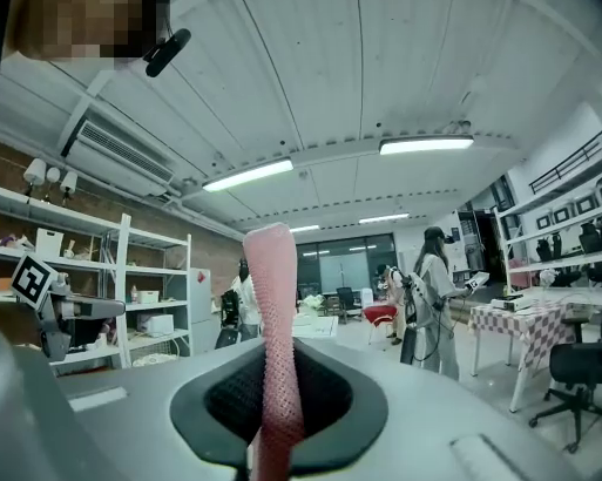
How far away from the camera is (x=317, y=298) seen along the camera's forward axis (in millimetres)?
1542

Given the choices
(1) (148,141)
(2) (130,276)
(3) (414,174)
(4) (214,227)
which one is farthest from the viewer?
(4) (214,227)

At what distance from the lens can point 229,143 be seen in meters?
1.90

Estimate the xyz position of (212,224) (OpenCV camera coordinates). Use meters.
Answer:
(-1.773, -0.334, 3.314)

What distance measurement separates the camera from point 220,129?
5.467 ft

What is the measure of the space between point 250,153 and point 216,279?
9.580 feet

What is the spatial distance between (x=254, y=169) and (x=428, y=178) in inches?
126.45

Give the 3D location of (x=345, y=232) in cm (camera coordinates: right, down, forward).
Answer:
(131.0, -22.6, 516.0)

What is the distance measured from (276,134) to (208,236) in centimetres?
279.0

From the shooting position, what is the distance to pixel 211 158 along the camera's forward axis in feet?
6.85

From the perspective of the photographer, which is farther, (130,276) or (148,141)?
(130,276)

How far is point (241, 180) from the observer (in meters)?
2.05

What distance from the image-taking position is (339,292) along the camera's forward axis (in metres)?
4.85

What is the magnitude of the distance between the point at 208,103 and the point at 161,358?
2.57m

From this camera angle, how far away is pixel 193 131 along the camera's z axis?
159.2cm

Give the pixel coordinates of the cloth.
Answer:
(275,319)

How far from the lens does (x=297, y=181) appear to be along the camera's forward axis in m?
2.96

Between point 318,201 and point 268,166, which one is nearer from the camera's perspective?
point 268,166
